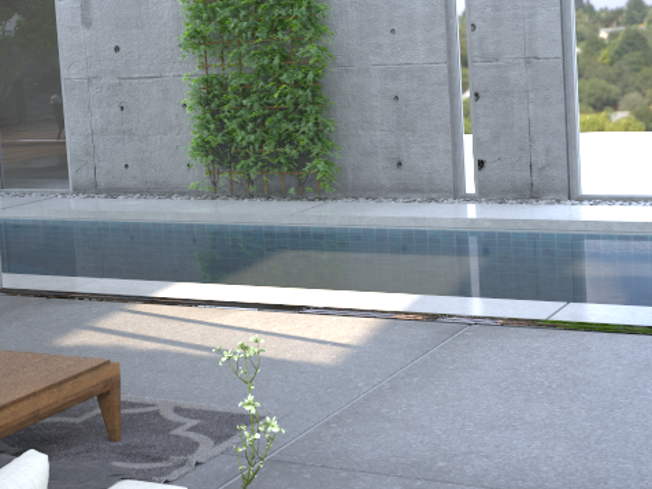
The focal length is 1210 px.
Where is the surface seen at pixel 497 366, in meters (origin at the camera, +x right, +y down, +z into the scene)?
(0.82, 0.58, 5.85)

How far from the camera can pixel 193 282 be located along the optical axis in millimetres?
8595

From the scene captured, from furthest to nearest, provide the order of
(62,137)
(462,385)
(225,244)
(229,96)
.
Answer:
1. (62,137)
2. (229,96)
3. (225,244)
4. (462,385)

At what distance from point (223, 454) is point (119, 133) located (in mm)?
8446

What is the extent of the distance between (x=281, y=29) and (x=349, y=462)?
7.44 m

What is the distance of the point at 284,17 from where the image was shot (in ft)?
37.8

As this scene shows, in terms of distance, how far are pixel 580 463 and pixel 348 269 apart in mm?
4289

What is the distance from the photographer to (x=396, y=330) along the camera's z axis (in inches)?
262

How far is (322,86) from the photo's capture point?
11535mm

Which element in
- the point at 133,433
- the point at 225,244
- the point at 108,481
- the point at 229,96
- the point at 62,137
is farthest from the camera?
the point at 62,137

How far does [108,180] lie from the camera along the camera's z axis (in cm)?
1312

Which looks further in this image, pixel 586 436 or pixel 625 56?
pixel 625 56

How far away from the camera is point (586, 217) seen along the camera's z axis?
976 centimetres

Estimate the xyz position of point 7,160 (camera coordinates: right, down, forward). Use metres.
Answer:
(-3.60, -0.95, 13.86)

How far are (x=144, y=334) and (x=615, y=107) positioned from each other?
5.21 meters

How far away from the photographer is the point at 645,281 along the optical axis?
25.2 ft

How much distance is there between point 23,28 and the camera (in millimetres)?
13408

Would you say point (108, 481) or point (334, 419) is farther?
point (334, 419)

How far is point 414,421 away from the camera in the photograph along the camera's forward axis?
5.15 metres

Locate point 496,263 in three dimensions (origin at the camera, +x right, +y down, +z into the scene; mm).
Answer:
(1200, 133, 8548)

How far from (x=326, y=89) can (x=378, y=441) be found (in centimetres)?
709

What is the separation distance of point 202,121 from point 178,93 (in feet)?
1.98
